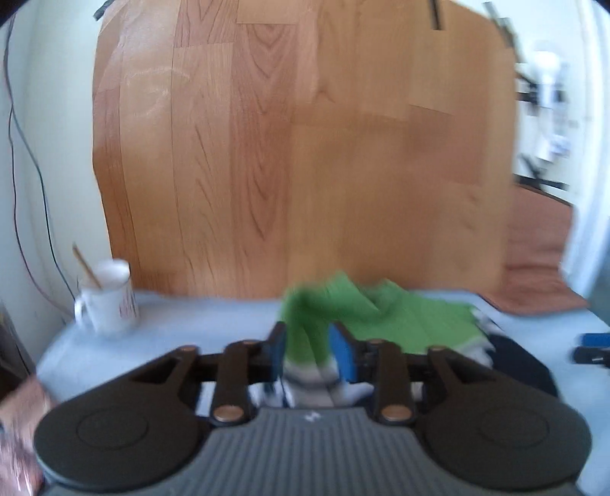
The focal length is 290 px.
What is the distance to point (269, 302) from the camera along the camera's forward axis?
437 millimetres

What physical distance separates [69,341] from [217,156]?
35.6cm

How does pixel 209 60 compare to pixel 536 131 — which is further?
pixel 536 131

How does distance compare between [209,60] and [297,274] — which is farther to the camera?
[297,274]

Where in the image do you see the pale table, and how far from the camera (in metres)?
(191, 321), 0.377 metres

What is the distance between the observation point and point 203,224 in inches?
17.32

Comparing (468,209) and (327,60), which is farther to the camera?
(468,209)

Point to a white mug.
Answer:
(109, 301)

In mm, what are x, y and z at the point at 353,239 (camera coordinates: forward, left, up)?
(472, -77, 34)

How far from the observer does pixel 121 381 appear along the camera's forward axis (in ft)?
0.205

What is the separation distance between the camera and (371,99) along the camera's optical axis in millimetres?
373

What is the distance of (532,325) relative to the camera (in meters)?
0.369

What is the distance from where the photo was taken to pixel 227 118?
36.9cm

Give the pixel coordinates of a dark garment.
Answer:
(522,366)

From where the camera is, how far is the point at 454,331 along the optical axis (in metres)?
0.352

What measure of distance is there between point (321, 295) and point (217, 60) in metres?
0.365

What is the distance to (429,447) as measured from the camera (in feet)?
0.151

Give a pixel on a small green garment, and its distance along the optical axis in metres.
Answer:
[381,317], 0.386 metres

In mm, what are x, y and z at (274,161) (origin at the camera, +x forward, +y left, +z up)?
(409, 50, 145)

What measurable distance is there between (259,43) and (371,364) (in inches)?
16.59

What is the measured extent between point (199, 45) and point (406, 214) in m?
0.428
